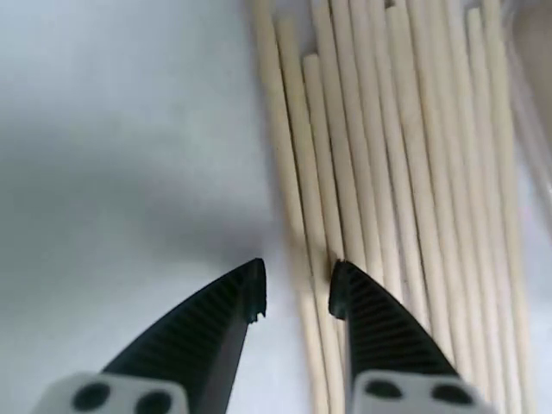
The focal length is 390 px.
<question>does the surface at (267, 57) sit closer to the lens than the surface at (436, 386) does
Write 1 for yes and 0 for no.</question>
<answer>0</answer>
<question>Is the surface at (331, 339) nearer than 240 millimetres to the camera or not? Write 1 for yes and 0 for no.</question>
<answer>1</answer>
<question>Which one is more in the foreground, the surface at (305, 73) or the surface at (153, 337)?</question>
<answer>The surface at (153, 337)</answer>
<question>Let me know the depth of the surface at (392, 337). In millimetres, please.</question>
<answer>93 millimetres</answer>
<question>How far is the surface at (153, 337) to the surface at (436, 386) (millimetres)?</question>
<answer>63 millimetres</answer>
